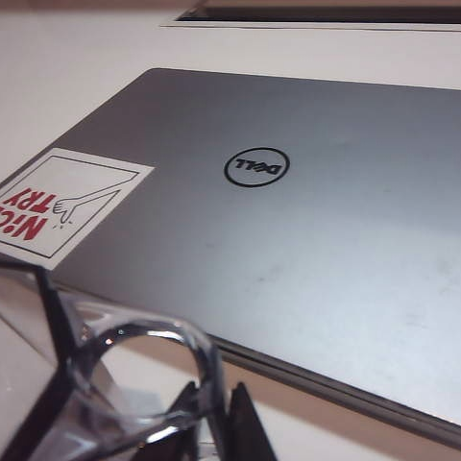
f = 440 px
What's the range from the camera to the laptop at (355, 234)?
21.2 cm.
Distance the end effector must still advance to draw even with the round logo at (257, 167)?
18.2 cm.
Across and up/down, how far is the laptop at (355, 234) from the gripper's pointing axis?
5.4 cm to the right / 3.2 cm down.
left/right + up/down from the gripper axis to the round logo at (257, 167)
0.5 cm to the right / 2.4 cm down.
